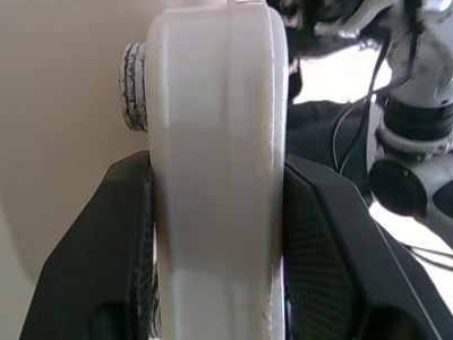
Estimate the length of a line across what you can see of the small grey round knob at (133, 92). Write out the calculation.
Real size ≈ 2.0 cm
Edge pixels: (131, 43), (135, 130)
Size in the image = √((135 − 131)² + (130 − 43)²) = 87 px
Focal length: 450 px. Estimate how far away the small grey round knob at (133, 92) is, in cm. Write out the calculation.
Depth = focal length × real size / size in the image = 450 × 2.0 / 87 = 10.3 cm
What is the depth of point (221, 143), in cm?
8.3
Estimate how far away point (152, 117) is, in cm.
8.5
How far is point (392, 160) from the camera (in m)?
0.422
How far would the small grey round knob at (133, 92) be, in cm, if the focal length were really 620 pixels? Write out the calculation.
Depth = focal length × real size / size in the image = 620 × 2.0 / 87 = 14.3 cm
